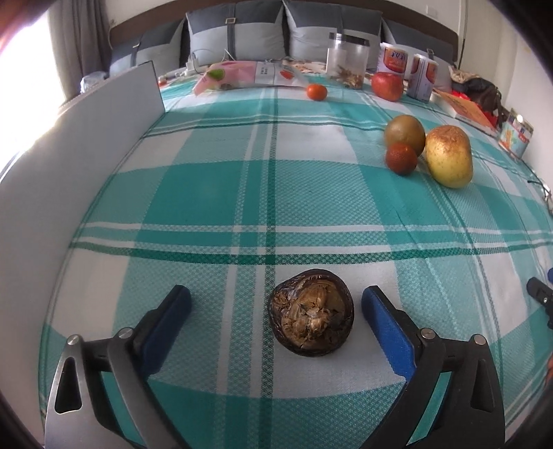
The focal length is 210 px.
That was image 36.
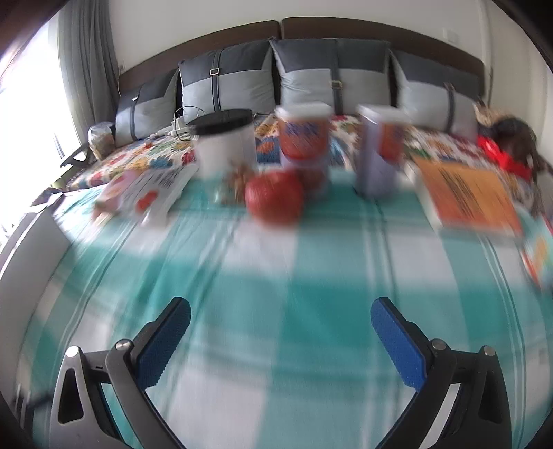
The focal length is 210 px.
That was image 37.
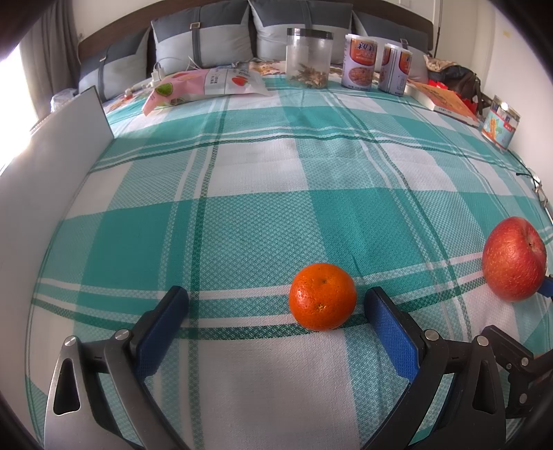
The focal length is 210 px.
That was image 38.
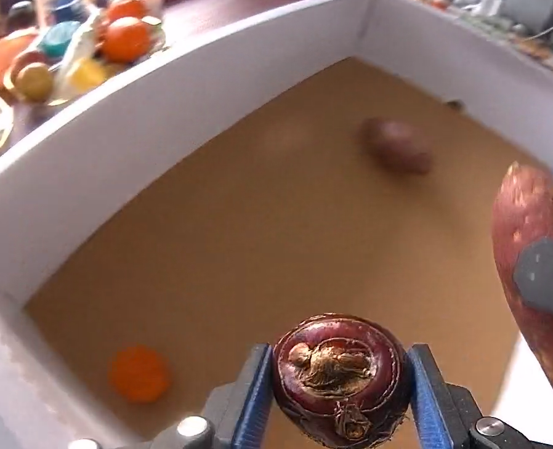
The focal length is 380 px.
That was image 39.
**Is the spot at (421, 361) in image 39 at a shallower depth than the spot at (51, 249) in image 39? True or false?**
true

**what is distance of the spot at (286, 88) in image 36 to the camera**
roughly 31.8 cm

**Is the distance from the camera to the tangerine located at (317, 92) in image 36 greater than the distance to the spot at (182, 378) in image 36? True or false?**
true

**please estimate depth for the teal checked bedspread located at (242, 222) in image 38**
roughly 13.9 cm

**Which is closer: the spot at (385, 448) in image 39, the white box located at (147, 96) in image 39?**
the spot at (385, 448) in image 39

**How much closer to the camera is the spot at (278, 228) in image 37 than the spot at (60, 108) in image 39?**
14.3 cm

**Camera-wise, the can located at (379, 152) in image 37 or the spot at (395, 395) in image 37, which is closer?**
the spot at (395, 395) in image 37

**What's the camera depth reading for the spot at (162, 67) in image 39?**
roughly 22.8 cm

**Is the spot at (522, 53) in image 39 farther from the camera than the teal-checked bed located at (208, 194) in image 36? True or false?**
true

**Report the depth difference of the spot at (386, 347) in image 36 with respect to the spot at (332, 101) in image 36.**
roughly -20.5 cm

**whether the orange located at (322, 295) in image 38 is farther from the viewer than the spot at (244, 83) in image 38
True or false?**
false

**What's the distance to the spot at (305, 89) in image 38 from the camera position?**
roughly 31.1 cm

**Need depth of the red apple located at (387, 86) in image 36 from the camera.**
roughly 28.6 cm

